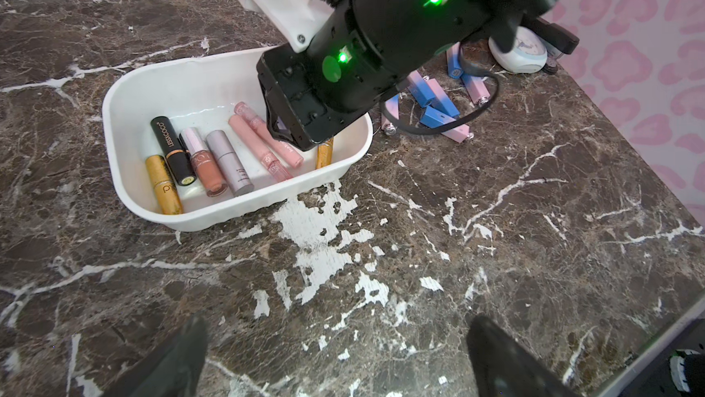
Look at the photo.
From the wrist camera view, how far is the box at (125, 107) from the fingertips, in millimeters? 296 mm
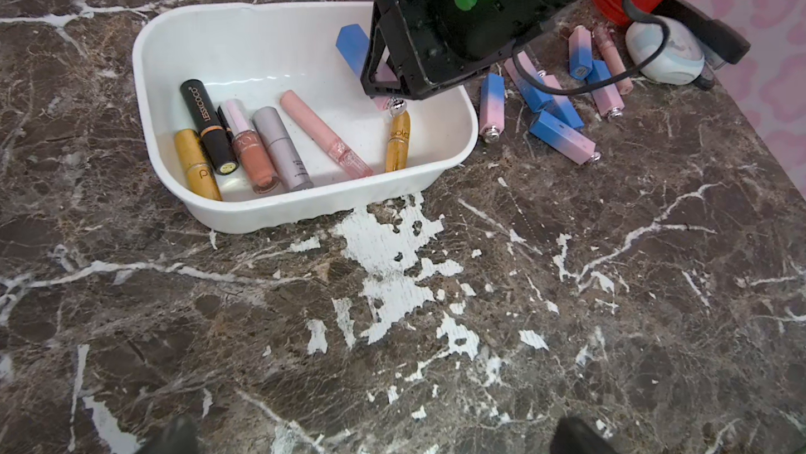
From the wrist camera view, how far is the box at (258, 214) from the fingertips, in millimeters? 176 mm
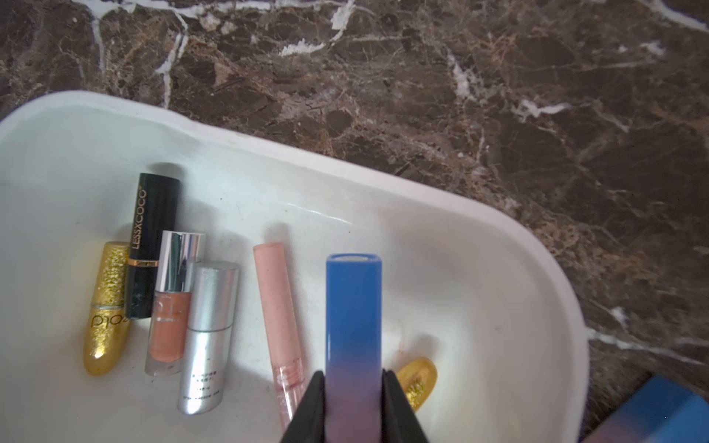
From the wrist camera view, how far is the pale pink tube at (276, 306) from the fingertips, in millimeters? 63 mm
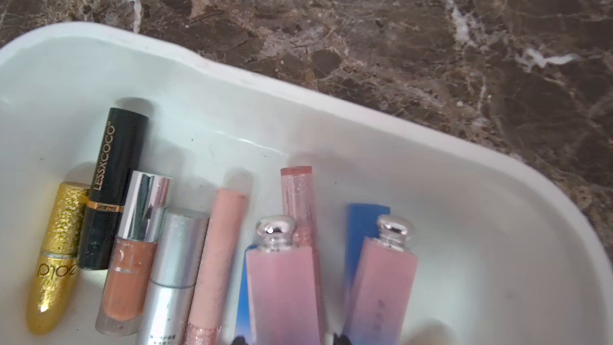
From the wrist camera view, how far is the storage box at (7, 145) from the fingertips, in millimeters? 141 mm
